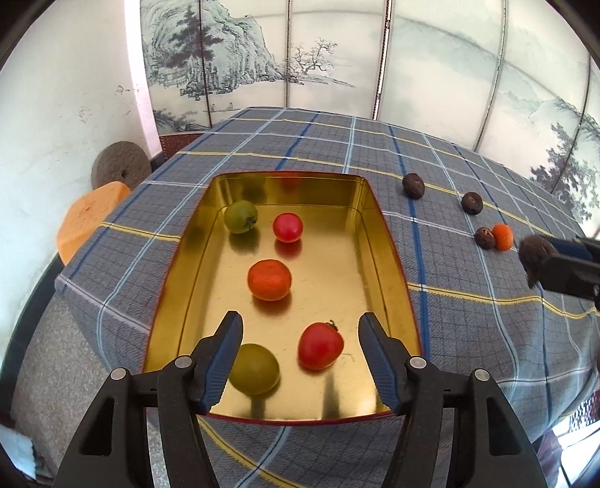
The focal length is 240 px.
I'd like to know the distance between pixel (125,338) and the gold tin at (390,263). Report lengths in inches.

9.8 in

The gold tin at (390,263) — depth (inches)?

7.3 in

Relative to the camera, is pixel (146,330) nearer than pixel (390,446)?

no

How far is pixel (280,430) from me, looking through this camera (inches)?

5.8 in

